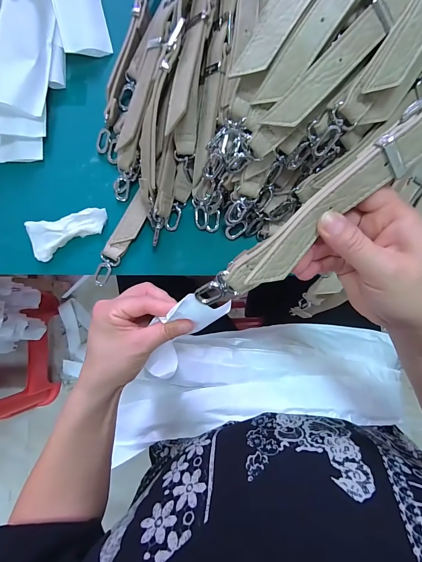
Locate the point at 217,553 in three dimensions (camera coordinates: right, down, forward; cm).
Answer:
(0.4, 16.8, 18.3)

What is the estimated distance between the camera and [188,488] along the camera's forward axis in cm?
22.2

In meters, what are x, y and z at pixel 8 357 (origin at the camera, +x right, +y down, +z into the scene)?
(-0.758, 0.285, 1.110)

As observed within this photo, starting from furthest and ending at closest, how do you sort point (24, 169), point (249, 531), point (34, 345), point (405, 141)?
point (34, 345)
point (24, 169)
point (249, 531)
point (405, 141)

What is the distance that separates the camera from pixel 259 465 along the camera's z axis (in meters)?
0.227

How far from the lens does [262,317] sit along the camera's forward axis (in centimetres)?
83.1

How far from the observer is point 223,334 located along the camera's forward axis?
44.5 centimetres

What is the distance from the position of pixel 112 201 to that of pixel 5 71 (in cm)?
18.8

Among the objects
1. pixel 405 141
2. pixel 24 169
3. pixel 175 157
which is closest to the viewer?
pixel 405 141

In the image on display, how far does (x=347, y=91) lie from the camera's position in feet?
0.768

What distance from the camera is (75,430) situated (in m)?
0.274

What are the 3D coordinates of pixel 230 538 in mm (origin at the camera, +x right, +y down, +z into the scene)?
(12, 165, 189)

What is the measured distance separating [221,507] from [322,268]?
0.602 ft

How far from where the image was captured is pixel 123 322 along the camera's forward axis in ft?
0.866

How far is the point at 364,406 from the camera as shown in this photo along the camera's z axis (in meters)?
0.382

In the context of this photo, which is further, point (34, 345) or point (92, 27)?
point (34, 345)

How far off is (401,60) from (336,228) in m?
0.154

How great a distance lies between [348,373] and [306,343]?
65 millimetres

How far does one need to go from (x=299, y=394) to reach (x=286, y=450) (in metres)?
0.143

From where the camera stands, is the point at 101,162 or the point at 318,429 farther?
the point at 101,162

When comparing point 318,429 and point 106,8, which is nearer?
point 318,429

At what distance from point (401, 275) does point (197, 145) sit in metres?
0.243

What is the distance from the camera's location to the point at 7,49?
34.6 centimetres
